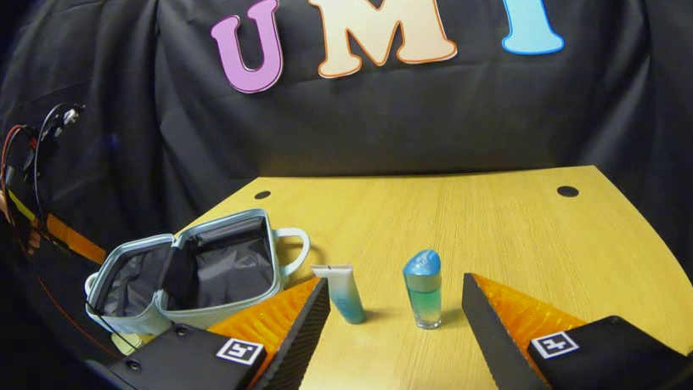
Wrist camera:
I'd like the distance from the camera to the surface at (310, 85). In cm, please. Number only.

73.7

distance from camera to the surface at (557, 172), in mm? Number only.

567

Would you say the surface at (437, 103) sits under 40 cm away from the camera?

Nope.

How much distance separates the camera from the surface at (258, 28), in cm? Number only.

67.6

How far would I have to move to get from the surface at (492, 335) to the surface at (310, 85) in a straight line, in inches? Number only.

31.2

